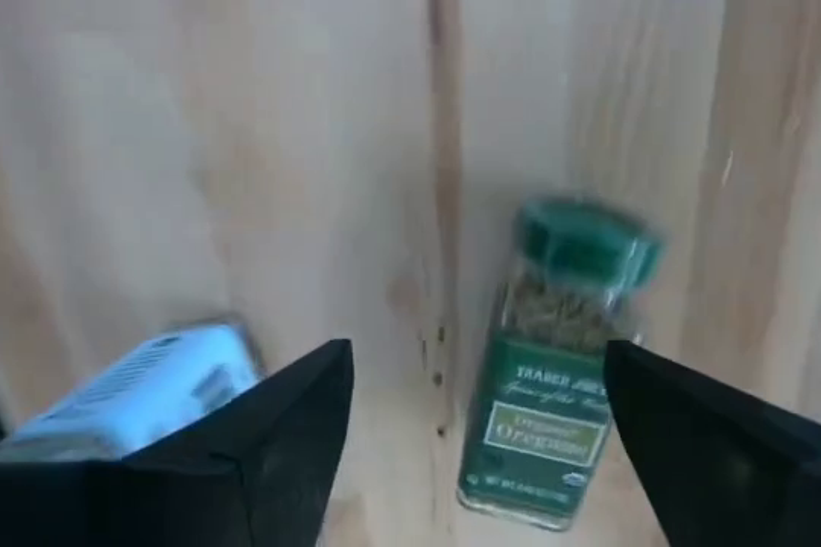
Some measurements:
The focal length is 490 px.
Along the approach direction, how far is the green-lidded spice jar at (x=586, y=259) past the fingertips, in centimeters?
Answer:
3.0 centimeters
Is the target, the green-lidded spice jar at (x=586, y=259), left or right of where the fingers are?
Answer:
right
